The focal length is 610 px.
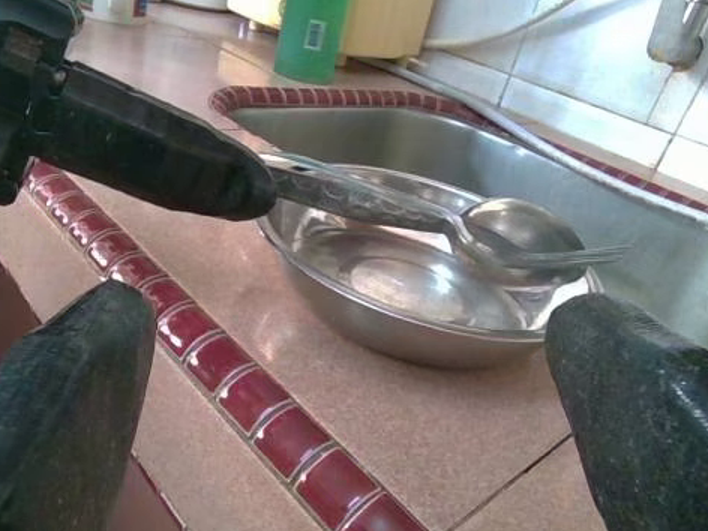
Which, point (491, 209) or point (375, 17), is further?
point (375, 17)

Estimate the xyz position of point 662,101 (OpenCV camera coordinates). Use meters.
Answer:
(0.297, -0.159, 0.613)

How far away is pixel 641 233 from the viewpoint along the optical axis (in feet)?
1.816

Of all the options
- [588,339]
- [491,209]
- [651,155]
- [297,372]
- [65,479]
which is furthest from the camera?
[651,155]

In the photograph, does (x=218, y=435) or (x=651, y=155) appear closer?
(x=218, y=435)

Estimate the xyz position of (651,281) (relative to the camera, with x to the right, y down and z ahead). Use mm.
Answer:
(262, 14, 554)

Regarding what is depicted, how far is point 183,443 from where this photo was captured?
208 mm

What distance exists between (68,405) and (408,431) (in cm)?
14.2

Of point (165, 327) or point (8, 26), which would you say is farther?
point (165, 327)

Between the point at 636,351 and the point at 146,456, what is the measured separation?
20.4cm

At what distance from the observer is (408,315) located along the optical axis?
205 millimetres

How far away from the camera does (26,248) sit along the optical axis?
0.966 feet

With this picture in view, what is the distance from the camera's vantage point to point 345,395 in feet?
0.654

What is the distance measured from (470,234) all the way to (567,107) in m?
0.493

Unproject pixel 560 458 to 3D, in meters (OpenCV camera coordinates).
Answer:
(0.066, 0.062, 0.198)

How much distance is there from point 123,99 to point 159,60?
15.71 inches

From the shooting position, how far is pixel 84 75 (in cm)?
17.0

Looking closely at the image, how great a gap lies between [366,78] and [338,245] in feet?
1.459

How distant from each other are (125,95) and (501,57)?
0.616 meters

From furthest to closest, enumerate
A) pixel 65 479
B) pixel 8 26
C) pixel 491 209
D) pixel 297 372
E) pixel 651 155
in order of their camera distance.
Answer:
pixel 651 155 > pixel 491 209 > pixel 297 372 > pixel 8 26 > pixel 65 479

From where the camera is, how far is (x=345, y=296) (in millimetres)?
210

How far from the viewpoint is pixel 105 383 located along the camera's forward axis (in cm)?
7.5

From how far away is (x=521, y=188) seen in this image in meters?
0.623
